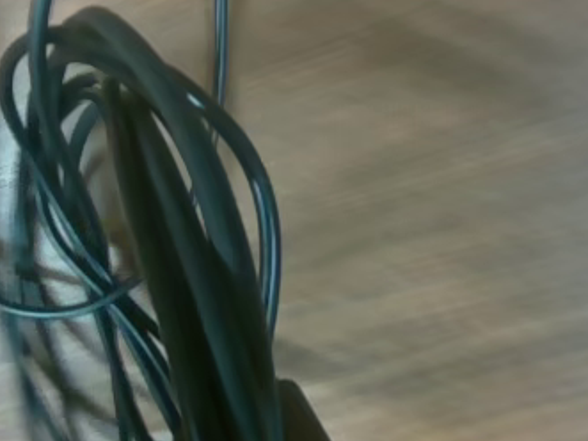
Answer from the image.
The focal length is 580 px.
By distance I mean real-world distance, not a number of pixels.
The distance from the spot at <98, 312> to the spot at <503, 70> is 0.133 meters.
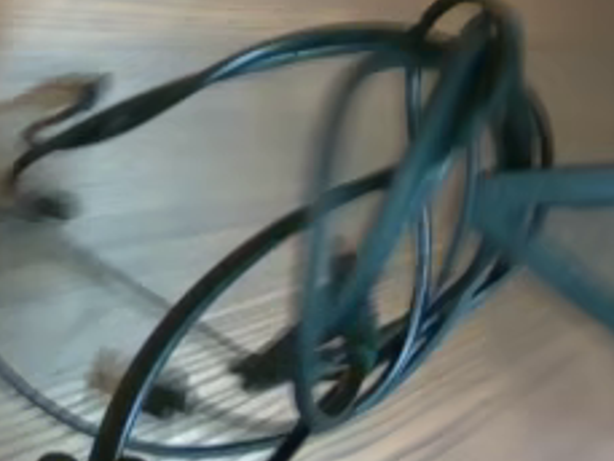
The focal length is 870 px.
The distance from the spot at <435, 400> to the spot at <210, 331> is 0.229 meters.
